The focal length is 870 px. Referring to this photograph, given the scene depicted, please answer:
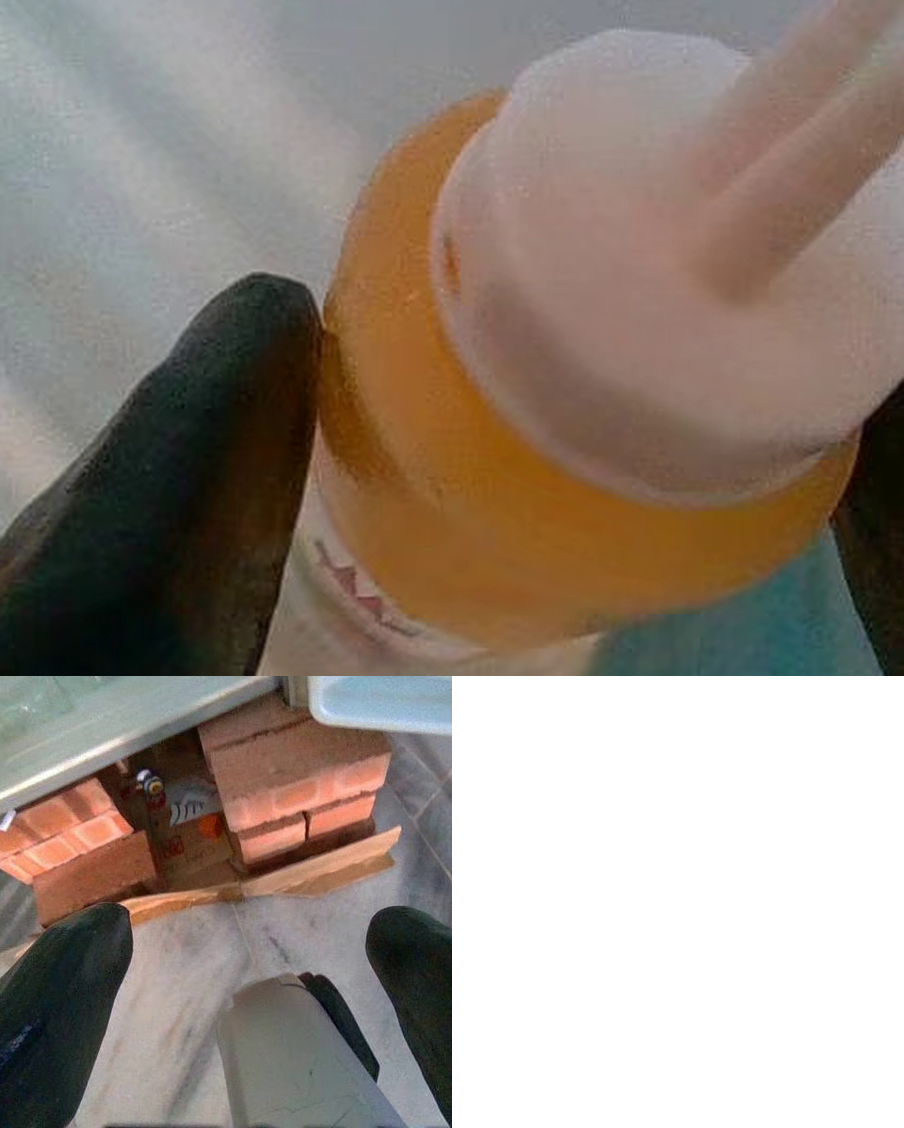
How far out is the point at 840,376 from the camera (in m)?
0.065

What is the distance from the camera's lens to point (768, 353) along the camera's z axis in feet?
0.205

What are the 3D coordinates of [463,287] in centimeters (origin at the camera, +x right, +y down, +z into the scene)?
(0.1, -0.4, 6.5)

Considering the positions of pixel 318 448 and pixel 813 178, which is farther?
pixel 318 448

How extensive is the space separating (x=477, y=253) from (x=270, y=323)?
0.027 meters

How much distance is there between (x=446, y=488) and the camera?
0.228 ft

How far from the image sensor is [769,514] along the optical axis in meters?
0.071

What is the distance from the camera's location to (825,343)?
2.55 inches

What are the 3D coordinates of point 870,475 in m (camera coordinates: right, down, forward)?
(0.038, 0.013, 0.078)

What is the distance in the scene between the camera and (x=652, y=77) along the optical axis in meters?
0.068

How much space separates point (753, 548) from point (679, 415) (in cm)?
2.0

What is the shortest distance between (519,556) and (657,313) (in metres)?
0.022

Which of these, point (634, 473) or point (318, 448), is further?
point (318, 448)

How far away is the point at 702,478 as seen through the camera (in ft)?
0.211

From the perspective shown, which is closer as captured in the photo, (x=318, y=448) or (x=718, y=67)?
(x=718, y=67)

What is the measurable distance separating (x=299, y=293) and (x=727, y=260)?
45 mm

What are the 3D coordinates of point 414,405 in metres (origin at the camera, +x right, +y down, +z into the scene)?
(-0.003, 0.005, 0.071)

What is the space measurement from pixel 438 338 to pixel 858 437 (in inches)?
1.54

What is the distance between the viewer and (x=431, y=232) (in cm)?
7.1

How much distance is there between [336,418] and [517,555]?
0.026m

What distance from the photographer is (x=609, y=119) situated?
64mm
